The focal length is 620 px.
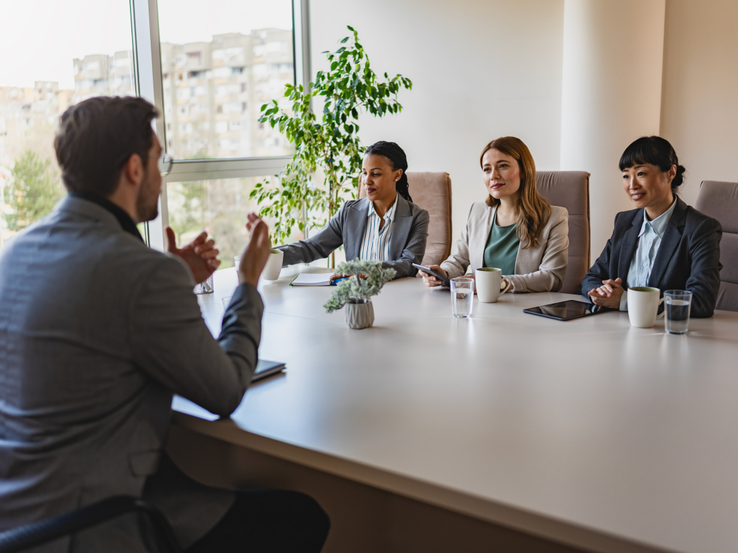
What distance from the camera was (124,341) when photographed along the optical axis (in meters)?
0.96

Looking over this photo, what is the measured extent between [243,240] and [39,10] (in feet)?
6.22

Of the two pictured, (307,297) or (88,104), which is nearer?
(88,104)

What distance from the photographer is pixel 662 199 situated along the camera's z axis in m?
2.01

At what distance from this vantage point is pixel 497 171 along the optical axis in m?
2.49

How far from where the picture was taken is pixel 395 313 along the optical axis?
1891mm

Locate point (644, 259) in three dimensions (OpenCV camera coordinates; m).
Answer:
(0.93, -0.06, 2.07)

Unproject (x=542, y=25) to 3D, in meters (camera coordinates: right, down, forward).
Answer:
(1.08, -1.56, 3.83)

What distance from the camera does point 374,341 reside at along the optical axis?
5.24ft

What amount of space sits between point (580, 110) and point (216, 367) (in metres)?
3.05

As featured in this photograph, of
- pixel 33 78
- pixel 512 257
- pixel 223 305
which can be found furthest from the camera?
pixel 33 78

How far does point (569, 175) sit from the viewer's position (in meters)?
2.93

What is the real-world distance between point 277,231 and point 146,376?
327 centimetres

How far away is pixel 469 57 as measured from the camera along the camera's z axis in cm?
414

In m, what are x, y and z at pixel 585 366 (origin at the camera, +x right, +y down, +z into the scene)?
(0.48, 0.20, 1.36)

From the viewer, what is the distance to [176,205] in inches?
157

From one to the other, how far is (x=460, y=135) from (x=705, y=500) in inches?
144

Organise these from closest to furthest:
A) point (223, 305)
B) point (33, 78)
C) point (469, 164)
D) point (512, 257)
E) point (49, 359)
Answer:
point (49, 359) < point (223, 305) < point (512, 257) < point (33, 78) < point (469, 164)

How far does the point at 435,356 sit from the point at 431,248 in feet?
6.16

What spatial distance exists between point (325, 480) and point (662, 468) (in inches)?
25.5

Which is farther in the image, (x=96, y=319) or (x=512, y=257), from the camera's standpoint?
(x=512, y=257)

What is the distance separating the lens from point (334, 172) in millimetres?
4312

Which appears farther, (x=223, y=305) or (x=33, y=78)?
(x=33, y=78)
